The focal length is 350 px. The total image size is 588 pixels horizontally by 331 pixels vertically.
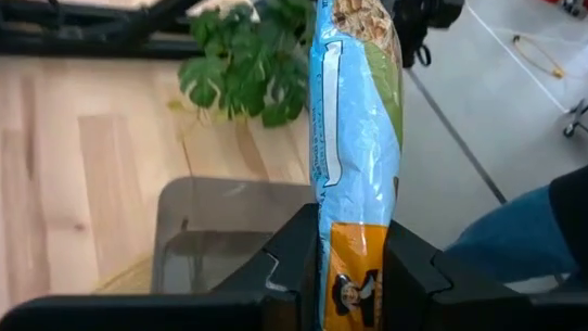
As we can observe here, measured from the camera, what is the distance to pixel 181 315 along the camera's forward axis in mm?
36

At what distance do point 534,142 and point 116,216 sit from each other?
2890 mm

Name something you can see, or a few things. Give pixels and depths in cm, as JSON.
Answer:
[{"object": "light-blue granola bar", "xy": [353, 123], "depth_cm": 9.0}, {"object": "dark grey tray", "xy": [217, 230], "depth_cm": 34.0}]

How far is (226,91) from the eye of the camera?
361mm

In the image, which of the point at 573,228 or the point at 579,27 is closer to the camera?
the point at 573,228

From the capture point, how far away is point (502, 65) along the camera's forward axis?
3057 millimetres

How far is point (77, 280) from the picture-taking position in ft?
0.919

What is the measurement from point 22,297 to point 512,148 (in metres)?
2.675

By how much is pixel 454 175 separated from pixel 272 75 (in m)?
1.788

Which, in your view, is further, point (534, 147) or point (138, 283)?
point (534, 147)

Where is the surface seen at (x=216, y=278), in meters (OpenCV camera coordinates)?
(-0.069, 0.100, 0.316)

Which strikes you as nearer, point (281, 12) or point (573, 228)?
point (281, 12)

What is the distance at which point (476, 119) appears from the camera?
7.706 feet

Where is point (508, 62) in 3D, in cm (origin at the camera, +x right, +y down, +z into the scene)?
(198.0, -95.3, 313.4)

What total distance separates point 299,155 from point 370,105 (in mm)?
352

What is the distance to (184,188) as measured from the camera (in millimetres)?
269

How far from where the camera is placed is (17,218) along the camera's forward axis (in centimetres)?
28.8

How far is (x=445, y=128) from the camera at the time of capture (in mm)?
2140
